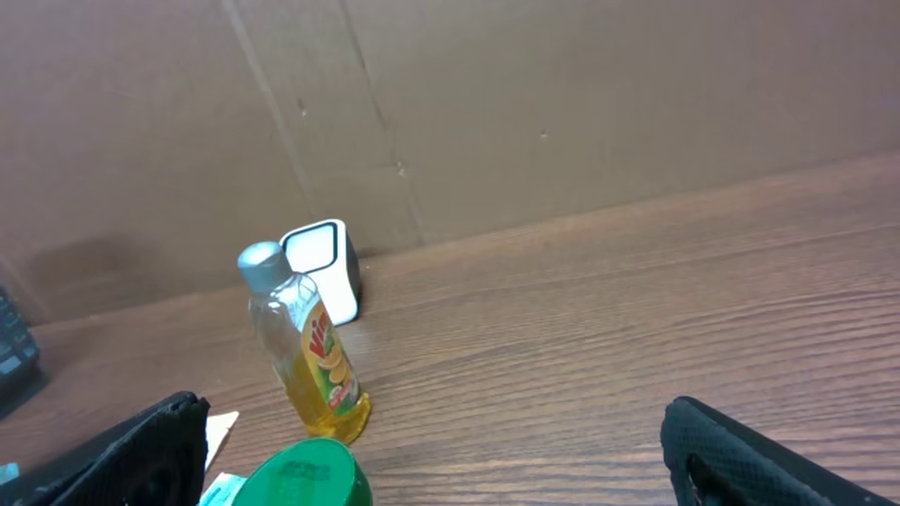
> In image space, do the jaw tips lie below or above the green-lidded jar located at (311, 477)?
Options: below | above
above
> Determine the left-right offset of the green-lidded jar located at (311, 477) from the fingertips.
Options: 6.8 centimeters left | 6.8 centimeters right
6.8 centimeters left
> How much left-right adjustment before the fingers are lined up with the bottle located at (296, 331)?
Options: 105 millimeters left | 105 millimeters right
105 millimeters left
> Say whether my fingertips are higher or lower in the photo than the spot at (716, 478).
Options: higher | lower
higher
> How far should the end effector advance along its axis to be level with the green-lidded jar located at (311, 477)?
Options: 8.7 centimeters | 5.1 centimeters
8.7 centimeters
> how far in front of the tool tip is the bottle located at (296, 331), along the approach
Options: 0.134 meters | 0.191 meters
0.191 meters
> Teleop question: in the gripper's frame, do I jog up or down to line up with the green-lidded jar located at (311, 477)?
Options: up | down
down
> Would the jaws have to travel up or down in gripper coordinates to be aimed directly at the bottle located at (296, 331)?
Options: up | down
down
